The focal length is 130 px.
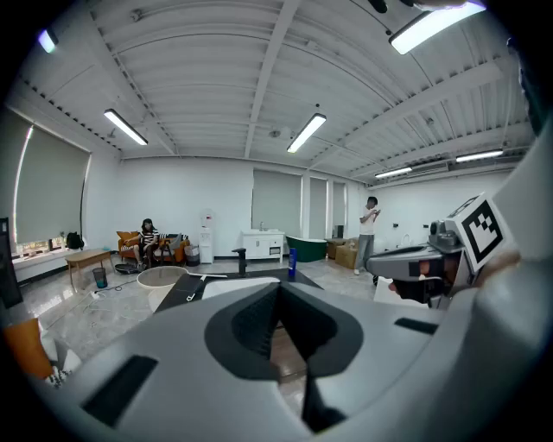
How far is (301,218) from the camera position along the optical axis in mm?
3818

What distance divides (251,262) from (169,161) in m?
3.275

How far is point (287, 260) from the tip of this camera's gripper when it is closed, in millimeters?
3300

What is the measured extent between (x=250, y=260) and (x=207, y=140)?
9.780 ft

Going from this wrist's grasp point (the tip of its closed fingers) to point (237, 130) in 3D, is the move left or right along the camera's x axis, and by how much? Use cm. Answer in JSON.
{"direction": "left", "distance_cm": 78.4}

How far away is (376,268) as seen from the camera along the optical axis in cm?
14.2

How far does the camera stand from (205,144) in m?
2.528

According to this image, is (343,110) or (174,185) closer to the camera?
(343,110)

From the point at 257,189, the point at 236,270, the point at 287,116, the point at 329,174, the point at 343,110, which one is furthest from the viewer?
the point at 329,174

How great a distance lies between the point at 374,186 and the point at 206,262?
20.122 ft

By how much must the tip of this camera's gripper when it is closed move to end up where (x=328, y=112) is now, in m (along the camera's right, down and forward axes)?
(0.783, -1.741, 1.500)

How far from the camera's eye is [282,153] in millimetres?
3128

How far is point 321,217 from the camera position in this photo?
4058mm

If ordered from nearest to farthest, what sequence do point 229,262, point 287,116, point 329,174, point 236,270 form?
point 287,116
point 236,270
point 229,262
point 329,174

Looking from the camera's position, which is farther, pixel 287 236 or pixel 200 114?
pixel 287 236

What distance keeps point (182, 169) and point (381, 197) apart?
6619 mm

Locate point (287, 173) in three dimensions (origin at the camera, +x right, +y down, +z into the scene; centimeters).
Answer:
(27.5, -136.7, 366.2)

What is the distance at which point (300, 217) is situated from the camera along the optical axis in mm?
3831

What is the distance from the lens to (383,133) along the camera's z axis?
5.838 feet

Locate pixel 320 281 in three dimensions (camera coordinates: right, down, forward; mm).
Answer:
(744, 1077, 2119)

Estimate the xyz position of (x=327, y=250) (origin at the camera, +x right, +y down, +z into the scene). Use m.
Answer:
(1.378, 0.841, 3.483)

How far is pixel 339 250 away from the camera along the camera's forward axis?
2984mm

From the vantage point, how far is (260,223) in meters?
3.433

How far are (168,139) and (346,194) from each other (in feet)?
17.379

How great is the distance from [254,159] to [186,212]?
6.975 ft

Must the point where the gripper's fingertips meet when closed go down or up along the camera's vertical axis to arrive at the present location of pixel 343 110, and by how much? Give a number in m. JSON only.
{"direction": "up", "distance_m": 1.738}

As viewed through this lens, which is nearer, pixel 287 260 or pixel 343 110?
pixel 343 110
